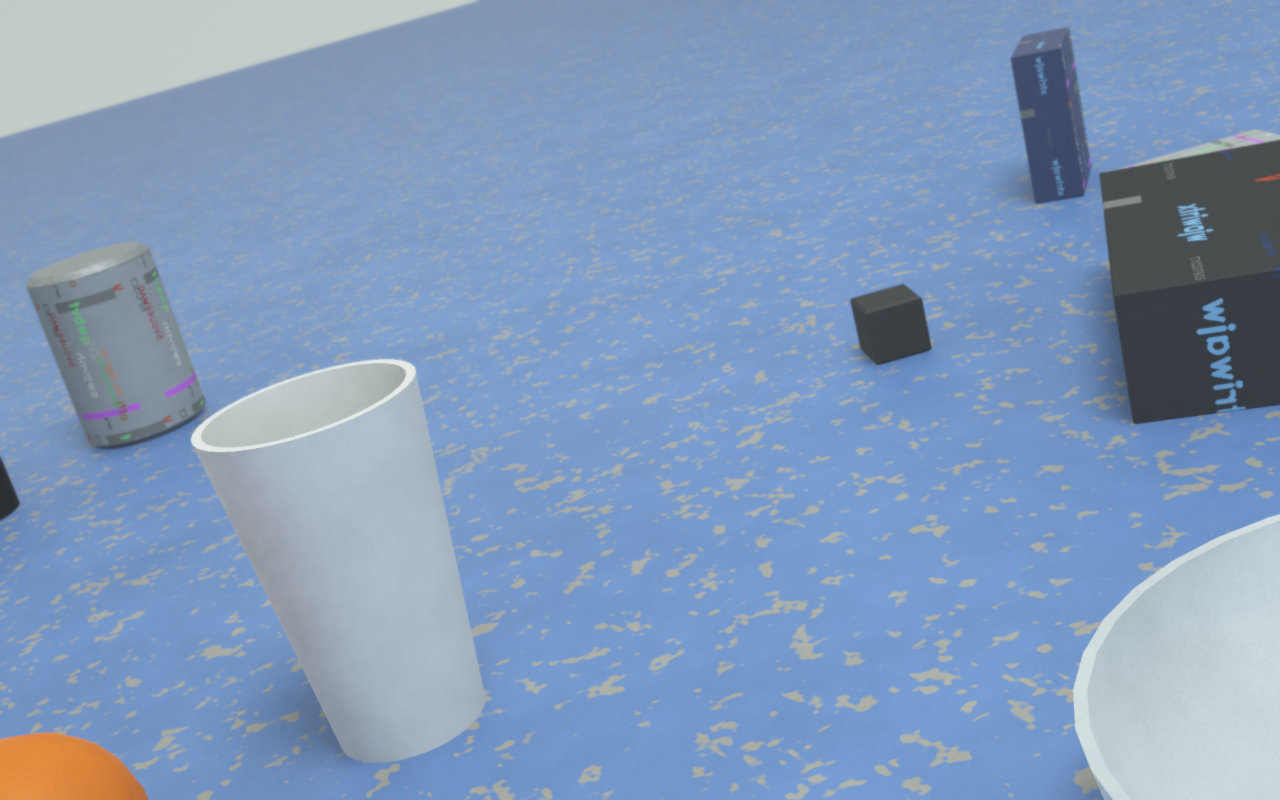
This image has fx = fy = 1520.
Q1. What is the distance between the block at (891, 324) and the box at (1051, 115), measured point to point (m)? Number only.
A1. 0.254

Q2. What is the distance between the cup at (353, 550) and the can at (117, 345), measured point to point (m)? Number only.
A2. 0.498

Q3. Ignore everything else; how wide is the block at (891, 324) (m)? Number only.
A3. 0.032

